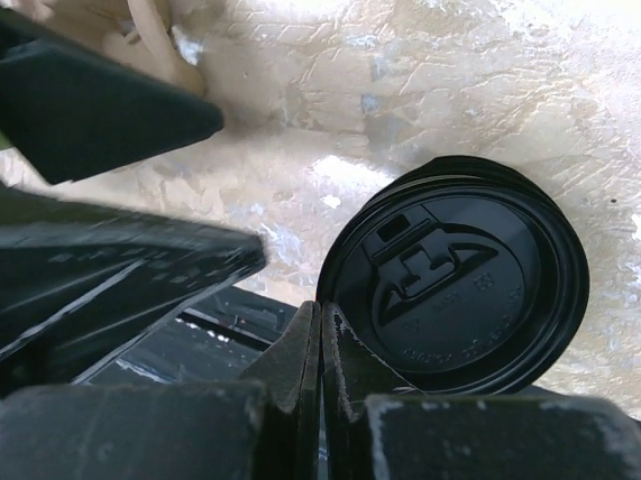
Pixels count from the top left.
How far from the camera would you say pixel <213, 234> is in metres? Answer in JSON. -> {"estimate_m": 0.120}
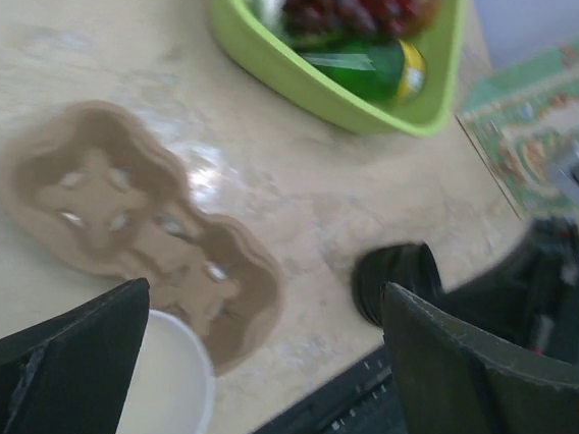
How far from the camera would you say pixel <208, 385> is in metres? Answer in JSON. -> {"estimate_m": 0.209}
